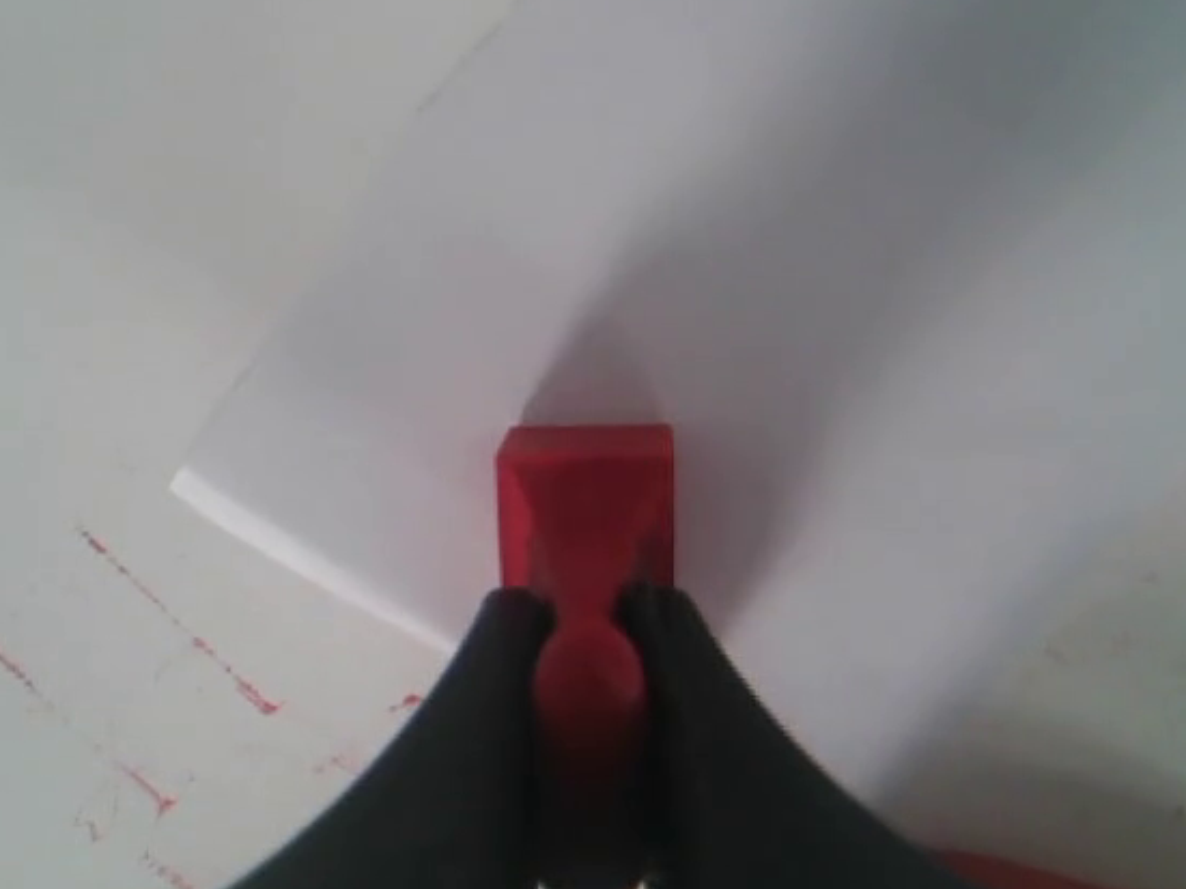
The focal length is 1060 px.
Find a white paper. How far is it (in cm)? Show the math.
Position in the image: (747, 237)
Edge pixels: (485, 44), (1145, 501)
Apparent size = √((1145 − 485)² + (501 − 44)²) = 803 px
Actual size ≈ 9.6 cm
Distance from the camera = focal length × actual size ÷ apparent size = 1060 × 9.6 ÷ 803 = 12.7 cm
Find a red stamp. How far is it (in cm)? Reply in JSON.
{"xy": [586, 506], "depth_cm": 11.4}
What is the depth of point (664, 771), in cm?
9.0
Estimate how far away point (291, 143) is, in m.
0.127
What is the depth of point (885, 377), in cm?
12.8
